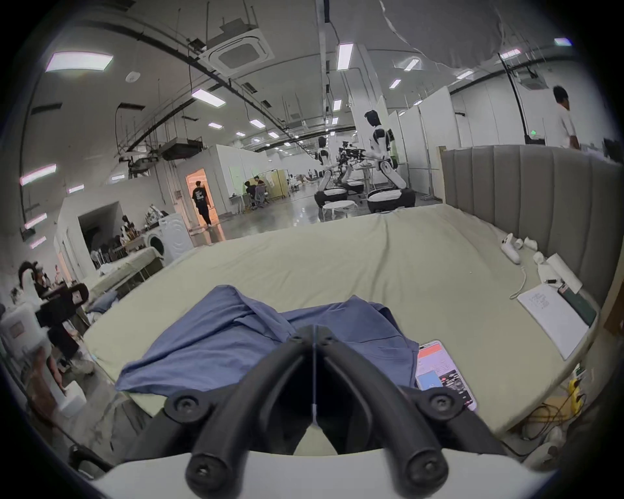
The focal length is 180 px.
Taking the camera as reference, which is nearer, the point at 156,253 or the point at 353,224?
the point at 353,224

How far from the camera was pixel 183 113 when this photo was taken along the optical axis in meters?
5.108

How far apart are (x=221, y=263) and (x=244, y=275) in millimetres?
276

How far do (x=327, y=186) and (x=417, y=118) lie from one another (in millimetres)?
2529

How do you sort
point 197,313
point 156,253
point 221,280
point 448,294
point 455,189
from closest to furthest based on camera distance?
point 448,294
point 197,313
point 221,280
point 455,189
point 156,253

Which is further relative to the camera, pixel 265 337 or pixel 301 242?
pixel 301 242

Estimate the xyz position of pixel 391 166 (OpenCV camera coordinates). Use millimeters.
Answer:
(1124, -1187, 2308)

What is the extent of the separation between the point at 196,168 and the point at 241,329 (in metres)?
8.516

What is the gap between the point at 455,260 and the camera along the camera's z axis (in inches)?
17.48

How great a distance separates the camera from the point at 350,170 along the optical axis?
4758 mm

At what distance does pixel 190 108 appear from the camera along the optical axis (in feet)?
16.601

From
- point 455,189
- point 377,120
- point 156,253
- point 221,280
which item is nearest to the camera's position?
point 221,280

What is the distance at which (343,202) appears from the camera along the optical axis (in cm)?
174.7

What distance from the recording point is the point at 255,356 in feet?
1.006

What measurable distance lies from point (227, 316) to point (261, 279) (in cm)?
21.6

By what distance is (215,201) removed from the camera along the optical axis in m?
7.002

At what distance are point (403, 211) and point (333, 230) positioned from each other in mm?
467

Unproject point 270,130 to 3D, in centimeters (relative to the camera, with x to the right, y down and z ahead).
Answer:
(-188.4, -548.6, 722.4)

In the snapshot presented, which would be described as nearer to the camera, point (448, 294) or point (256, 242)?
point (448, 294)

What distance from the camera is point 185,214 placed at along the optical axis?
6890mm

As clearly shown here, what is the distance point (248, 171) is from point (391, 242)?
27.648 ft

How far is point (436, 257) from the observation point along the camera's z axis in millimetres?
487

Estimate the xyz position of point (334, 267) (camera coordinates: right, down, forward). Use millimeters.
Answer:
(73, 56, 587)
